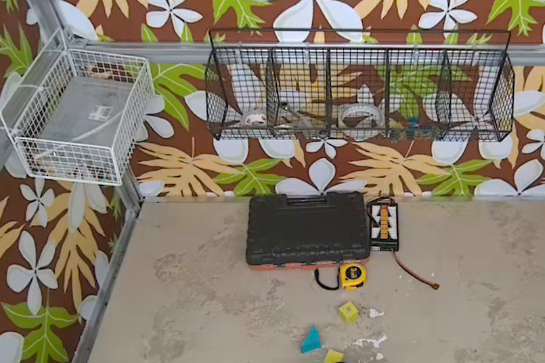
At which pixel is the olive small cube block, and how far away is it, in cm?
(349, 312), 99.5 cm
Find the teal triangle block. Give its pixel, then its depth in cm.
(313, 341), 98.1 cm
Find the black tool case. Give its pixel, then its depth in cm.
(309, 229), 113.7 cm
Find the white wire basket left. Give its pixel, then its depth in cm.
(78, 116), 87.0 cm
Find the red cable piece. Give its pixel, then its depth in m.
(407, 271), 1.093 m
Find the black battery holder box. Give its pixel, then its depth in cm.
(384, 217), 117.8 cm
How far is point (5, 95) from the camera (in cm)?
78.9
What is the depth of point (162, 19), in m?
0.917
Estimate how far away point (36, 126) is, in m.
0.825
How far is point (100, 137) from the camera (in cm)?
84.6
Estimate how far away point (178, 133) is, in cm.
111.3
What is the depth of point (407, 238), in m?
1.154
